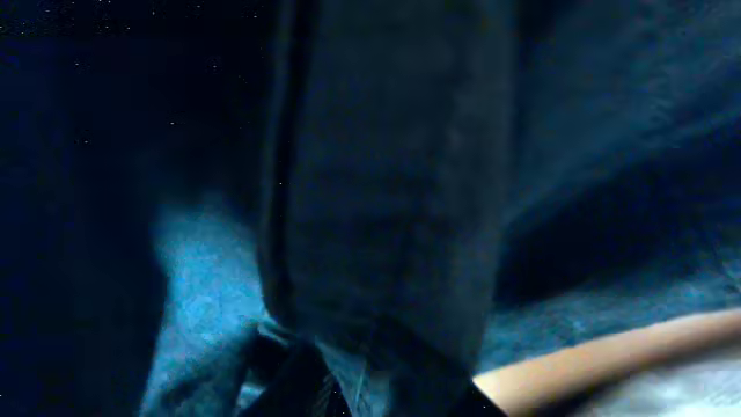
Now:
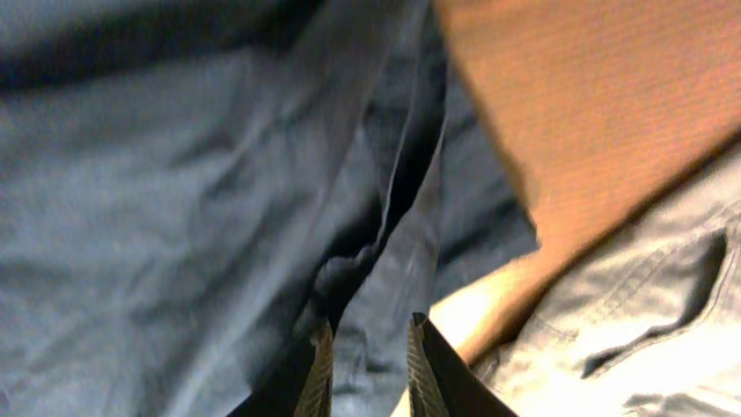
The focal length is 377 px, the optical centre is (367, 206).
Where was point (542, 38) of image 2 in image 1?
out of view
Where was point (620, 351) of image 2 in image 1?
out of view
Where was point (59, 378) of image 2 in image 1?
out of view
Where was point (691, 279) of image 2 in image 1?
out of view
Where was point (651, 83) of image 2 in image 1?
out of view
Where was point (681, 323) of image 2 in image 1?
out of view
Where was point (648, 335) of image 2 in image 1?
out of view
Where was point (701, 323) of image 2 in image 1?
out of view
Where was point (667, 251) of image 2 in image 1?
out of view
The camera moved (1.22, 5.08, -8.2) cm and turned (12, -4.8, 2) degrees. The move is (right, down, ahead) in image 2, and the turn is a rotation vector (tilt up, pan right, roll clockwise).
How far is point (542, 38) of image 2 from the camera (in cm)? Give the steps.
Match in image 1: out of view, so can't triangulate
Depth ≈ 13.7 cm
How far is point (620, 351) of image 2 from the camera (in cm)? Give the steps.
Match in image 1: out of view, so can't triangulate
Depth ≈ 21.4 cm
